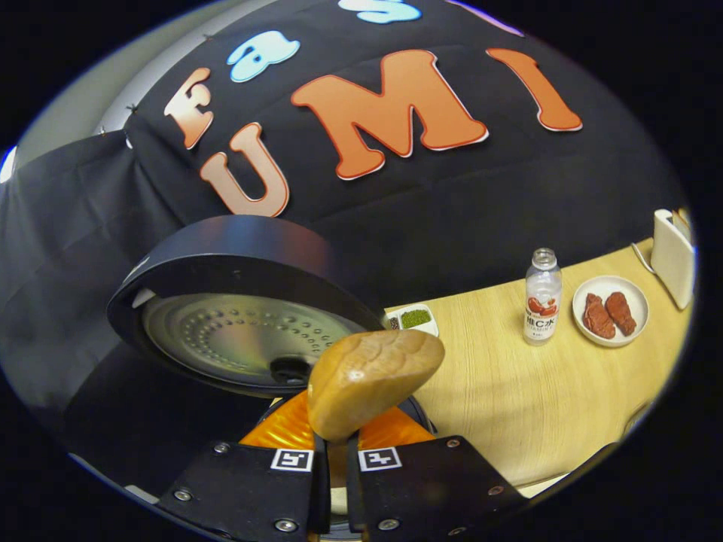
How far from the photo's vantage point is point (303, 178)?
1.761 ft

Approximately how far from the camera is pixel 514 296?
464 millimetres

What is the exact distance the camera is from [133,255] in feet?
1.954

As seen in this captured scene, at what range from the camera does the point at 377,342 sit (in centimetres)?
8.2

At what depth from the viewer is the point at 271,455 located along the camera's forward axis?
0.057m

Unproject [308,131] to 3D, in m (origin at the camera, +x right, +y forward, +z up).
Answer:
(-0.109, 0.458, 0.364)

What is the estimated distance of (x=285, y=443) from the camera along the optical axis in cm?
7.2

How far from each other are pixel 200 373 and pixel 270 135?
0.584 m

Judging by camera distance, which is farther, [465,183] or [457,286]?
[457,286]

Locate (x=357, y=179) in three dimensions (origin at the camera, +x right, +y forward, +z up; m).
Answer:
(-0.004, 0.509, 0.233)

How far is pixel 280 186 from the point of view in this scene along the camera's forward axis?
55.5 cm

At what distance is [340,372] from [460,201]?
0.504 meters

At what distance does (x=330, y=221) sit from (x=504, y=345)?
1.636 feet

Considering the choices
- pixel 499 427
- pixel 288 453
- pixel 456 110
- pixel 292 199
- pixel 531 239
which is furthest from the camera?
pixel 292 199

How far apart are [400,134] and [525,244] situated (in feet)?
1.282

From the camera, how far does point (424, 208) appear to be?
0.507 m

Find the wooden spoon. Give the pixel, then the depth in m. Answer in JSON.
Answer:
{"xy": [368, 380], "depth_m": 0.068}
